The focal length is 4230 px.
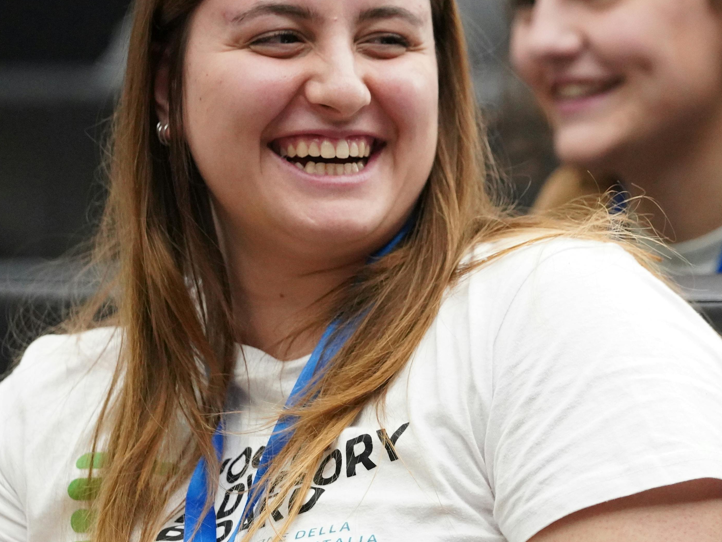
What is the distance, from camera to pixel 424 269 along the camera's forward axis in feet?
12.2

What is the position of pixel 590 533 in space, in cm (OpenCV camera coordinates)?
(17, 20, 322)

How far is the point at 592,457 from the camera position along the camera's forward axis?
3262 millimetres

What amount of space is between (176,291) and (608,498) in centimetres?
74

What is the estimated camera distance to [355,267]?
3859mm

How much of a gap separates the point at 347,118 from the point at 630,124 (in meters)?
1.71

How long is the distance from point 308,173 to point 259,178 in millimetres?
47

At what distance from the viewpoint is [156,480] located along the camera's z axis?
3632mm

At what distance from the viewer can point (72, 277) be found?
15.0 feet

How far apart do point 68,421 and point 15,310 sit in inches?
36.9

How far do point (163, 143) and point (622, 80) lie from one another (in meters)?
1.54

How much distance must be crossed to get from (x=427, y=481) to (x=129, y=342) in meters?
0.46

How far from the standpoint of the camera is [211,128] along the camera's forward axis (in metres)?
3.82

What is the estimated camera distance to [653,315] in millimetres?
3476

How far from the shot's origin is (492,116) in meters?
5.95

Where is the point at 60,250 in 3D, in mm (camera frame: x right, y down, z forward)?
(-594, -40, 8409)

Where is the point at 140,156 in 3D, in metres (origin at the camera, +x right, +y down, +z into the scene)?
(-0.21, -0.11, 3.98)

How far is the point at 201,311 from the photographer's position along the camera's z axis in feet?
12.8
